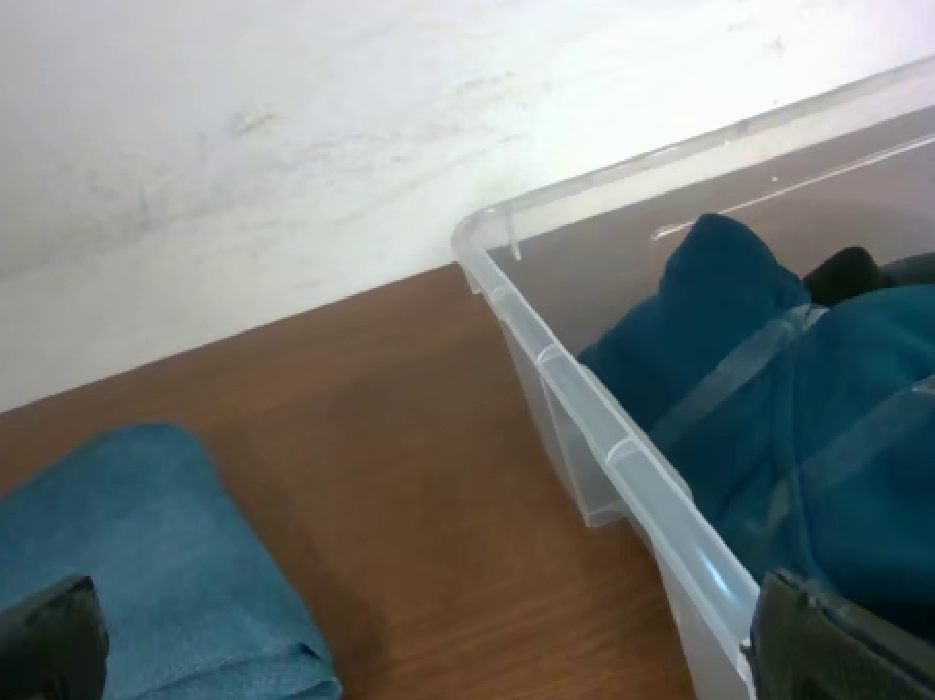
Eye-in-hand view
To move the container @ <929, 161> off the picture by the shortest route, should it be slid left or right?
Answer: right
Hit the container @ <929, 161> sideways toward the farthest side edge of the frame. Which way is that, right or left?
Answer: left
